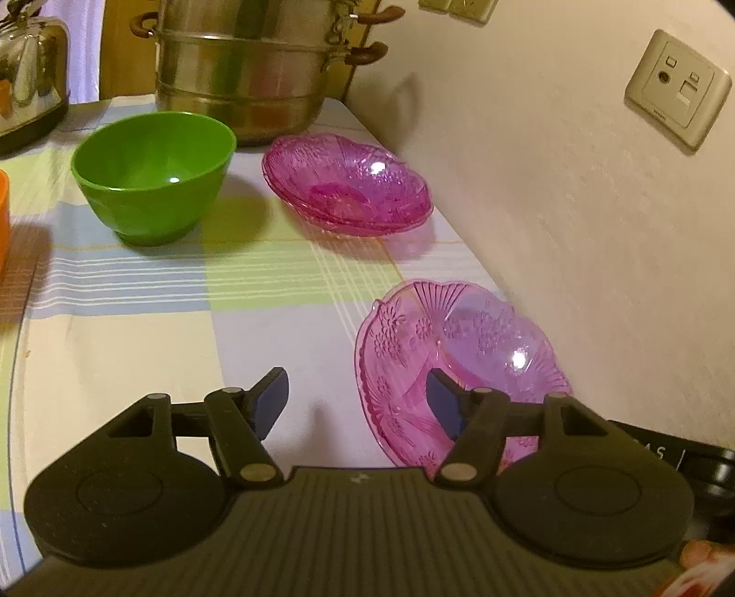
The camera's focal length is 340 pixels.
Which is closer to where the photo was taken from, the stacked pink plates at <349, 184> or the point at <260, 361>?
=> It looks like the point at <260, 361> is nearer.
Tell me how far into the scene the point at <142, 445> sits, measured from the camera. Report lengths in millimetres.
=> 60 mm from the camera.
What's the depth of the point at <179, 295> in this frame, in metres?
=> The camera is 0.236 m from the point at <179, 295>.
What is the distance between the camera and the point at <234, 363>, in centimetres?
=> I'd say 21.6 cm.
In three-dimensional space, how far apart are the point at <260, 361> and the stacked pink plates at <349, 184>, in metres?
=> About 0.245 m, straight-line.
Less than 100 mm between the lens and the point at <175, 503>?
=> yes
